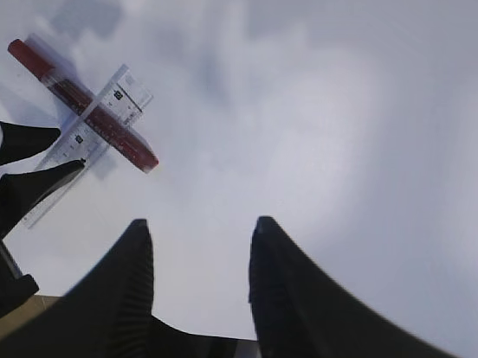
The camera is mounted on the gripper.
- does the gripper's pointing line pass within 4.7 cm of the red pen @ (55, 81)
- no
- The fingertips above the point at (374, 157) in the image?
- no
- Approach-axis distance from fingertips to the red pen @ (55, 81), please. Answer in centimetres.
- about 18.6 cm
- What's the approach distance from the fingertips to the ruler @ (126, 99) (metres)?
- about 0.177 m
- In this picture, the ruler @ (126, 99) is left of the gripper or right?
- left
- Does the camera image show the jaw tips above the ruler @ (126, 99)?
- no
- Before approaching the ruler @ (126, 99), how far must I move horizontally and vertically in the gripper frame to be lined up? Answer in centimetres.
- left by 4.6 cm and down by 2.0 cm
